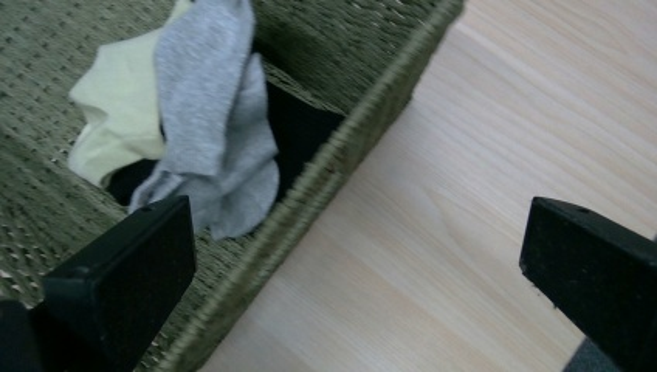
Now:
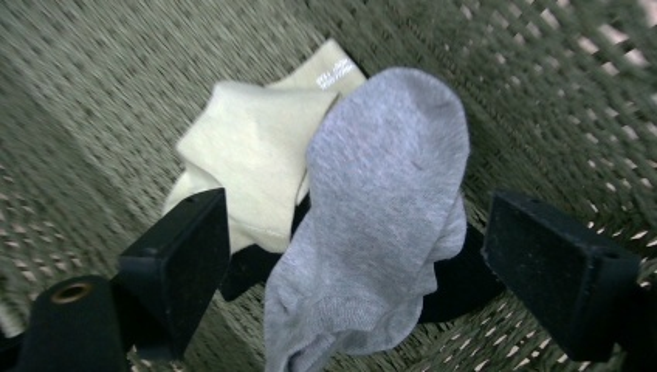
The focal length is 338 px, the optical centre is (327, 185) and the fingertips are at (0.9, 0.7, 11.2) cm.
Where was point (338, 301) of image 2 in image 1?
[179, 150]
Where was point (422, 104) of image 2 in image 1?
[233, 10]
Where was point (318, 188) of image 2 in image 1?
[158, 76]
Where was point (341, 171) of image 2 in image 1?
[175, 62]
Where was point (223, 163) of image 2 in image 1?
[105, 96]
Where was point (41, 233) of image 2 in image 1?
out of view
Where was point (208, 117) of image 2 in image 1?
[94, 69]
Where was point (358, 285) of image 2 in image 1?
[197, 139]
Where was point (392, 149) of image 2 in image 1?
[217, 45]
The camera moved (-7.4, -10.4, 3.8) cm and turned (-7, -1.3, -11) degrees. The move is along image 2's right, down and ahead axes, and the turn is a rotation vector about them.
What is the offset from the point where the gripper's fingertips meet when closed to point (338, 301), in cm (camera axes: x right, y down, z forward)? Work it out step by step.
Match in image 1: (179, 150)
Lens distortion: small
Without the rotation = (179, 150) rotated by (7, 1.3, 11) degrees = (198, 81)
Shift in y = 81 − 301 = -220 px
Pixels from centre = 81 − 185 = -104 px
Depth = (focal length × move down − pixels from centre × move ahead) ÷ shift = (338 × (-10.4) − (-104) × 3.8) ÷ (-220) = (-3515.2 − (-395.2)) ÷ (-220) = -3120 ÷ (-220) = 14.2 cm
Right of the camera = (x − centre x) × depth ÷ focal length = (338 − 327) × 14.2 ÷ 338 = 0.5 cm
Down from the camera = (y − centre y) × depth ÷ focal length = (301 − 185) × 14.2 ÷ 338 = 4.9 cm
From the fingertips = (right, down, depth) − fingertips = (0.5, 4.9, 14.2) − (0.9, 0.7, 11.2) = (-0.4, 4.2, 3.0) cm
Between the fingers? no
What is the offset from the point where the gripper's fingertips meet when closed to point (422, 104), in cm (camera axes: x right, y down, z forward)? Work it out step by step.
Match in image 1: (233, 10)
Lens distortion: small
Without the rotation = (233, 10) rotated by (7, 1.3, 11) degrees = (276, -61)
Shift in y = -61 − 104 = -165 px
Pixels from centre = -61 − 185 = -246 px
Depth = (focal length × move down − pixels from centre × move ahead) ÷ shift = (338 × (-10.4) − (-246) × 3.8) ÷ (-165) = (-3515.2 − (-934.8)) ÷ (-165) = -2580.4 ÷ (-165) = 15.6 cm
Right of the camera = (x − centre x) × depth ÷ focal length = (422 − 327) × 15.6 ÷ 338 = 4.4 cm
Down from the camera = (y − centre y) × depth ÷ focal length = (104 − 185) × 15.6 ÷ 338 = -3.7 cm
From the fingertips = (right, down, depth) − fingertips = (4.4, -3.7, 15.6) − (0.9, 0.7, 11.2) = (3.5, -4.4, 4.4) cm
Between the fingers? no
